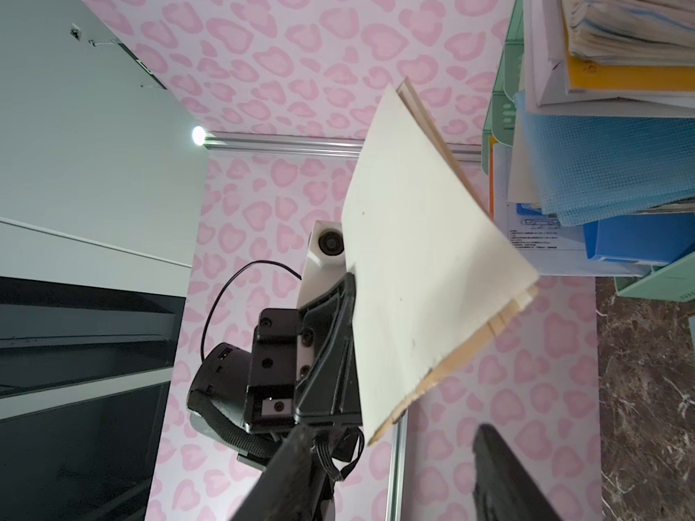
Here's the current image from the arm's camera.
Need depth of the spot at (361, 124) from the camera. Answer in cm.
~78.0 centimetres
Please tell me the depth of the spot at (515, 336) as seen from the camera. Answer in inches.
~28.9 inches
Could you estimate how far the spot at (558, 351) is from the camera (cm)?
~70.9 centimetres
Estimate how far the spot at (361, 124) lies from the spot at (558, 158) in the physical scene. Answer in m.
~0.538 metres
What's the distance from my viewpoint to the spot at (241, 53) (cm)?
~64.2 centimetres
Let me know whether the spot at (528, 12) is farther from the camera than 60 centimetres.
no
